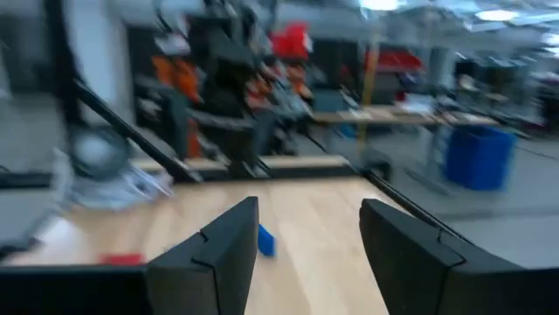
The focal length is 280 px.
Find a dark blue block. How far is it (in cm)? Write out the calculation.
Position in the image: (266, 241)
Edges: (266, 230), (266, 255)
Size in the image = 255 − 230 = 25 px
Physical size ≈ 4.0 cm
Depth = focal length × physical size ÷ size in the image = 280 × 4.0 ÷ 25 = 44.8 cm
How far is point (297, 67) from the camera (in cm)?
231.3
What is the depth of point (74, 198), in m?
0.58
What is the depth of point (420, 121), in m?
2.52
